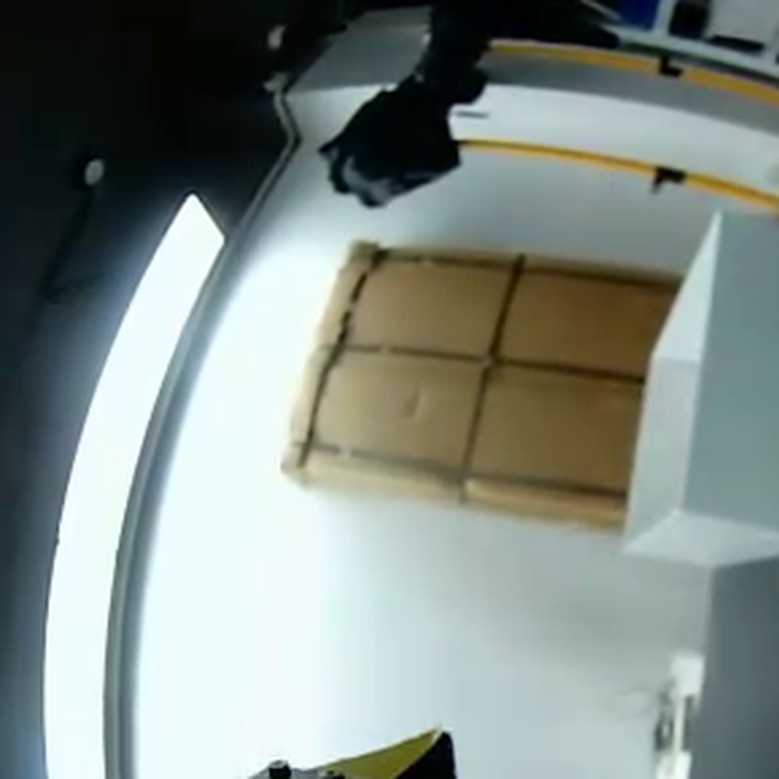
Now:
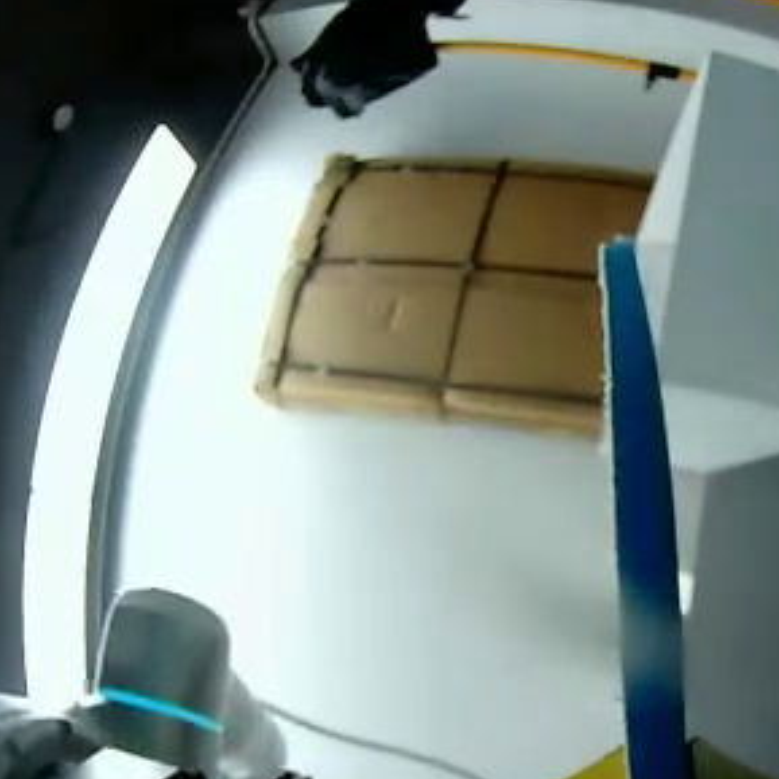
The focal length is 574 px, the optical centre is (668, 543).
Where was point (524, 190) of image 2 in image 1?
[539, 287]
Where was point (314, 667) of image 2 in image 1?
[333, 735]
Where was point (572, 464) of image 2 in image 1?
[587, 554]
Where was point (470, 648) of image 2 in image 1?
[486, 723]
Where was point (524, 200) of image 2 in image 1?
[539, 298]
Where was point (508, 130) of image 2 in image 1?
[523, 226]
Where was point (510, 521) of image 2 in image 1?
[526, 605]
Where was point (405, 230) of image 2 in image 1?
[427, 321]
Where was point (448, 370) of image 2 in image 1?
[469, 460]
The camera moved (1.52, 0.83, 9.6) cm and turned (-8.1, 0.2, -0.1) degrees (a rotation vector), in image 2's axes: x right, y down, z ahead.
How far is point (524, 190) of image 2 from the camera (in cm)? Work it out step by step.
In image 1: (539, 287)
Lens distortion: too large to triangulate
Depth ≈ 138.2 cm
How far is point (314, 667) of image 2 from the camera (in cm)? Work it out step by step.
In image 1: (333, 735)
Lens distortion: too large to triangulate
Depth ≈ 137.9 cm
